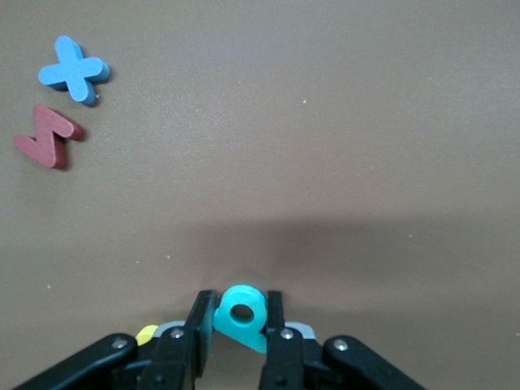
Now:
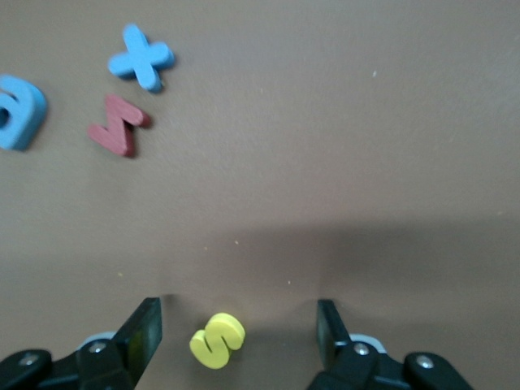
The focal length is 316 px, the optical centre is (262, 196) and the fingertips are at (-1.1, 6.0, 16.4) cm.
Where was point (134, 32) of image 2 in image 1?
[67, 45]
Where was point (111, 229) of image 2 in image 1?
[40, 241]
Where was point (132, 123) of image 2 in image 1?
[63, 136]
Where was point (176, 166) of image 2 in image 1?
[110, 180]
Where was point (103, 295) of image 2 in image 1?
[30, 307]
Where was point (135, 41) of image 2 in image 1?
[68, 53]
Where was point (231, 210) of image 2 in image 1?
[166, 224]
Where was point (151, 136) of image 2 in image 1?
[84, 148]
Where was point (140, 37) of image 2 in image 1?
[73, 50]
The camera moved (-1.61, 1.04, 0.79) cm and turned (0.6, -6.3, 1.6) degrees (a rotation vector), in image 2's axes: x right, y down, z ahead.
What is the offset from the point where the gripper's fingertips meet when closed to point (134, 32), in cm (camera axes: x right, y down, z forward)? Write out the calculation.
Same point in image 1: (67, 45)
Lens distortion: small
With the camera's turn undone = (67, 45) rotated by (-0.6, 6.3, -1.6) degrees = (109, 62)
Shift in y = 62 − 32 = 30 px
Pixels from centre = 62 − 196 = -134 px
Depth = (focal length × move down − pixels from centre × move ahead) ÷ shift = (316 × 1.04 − (-134) × 0.79) ÷ 30 = (328.64 − (-105.86)) ÷ 30 = 434.5 ÷ 30 = 14.5 cm
Right of the camera = (x − centre x) × depth ÷ focal length = (134 − 262) × 14.5 ÷ 316 = -5.9 cm
Down from the camera = (y − centre y) × depth ÷ focal length = (32 − 196) × 14.5 ÷ 316 = -7.5 cm
Offset = (right, down, depth) − fingertips = (-5.9, -7.5, 14.5) − (-1.1, 6.0, 16.4) = (-4.8, -13.5, -1.9) cm
Is that point where the fingertips would close? no
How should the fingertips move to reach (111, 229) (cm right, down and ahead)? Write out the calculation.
Same point in image 1: (40, 241)
Lens distortion: small
With the camera's turn undone = (40, 241) rotated by (-0.6, 6.3, -1.6) degrees = (89, 247)
Shift in x = 89 − 111 = -22 px
Pixels from centre = 89 − 262 = -173 px
Depth = (focal length × move right − pixels from centre × move ahead) ÷ shift = (316 × (-1.61) − (-173) × 0.79) ÷ (-22) = (-508.76 − (-136.67)) ÷ (-22) = -372.09 ÷ (-22) = 16.9 cm
Right of the camera = (x − centre x) × depth ÷ focal length = (111 − 262) × 16.9 ÷ 316 = -8.1 cm
Down from the camera = (y − centre y) × depth ÷ focal length = (229 − 196) × 16.9 ÷ 316 = 1.8 cm
Offset = (right, down, depth) − fingertips = (-8.1, 1.8, 16.9) − (-1.1, 6.0, 16.4) = (-7.0, -4.2, 0.5) cm
Is that point where the fingertips would close? no
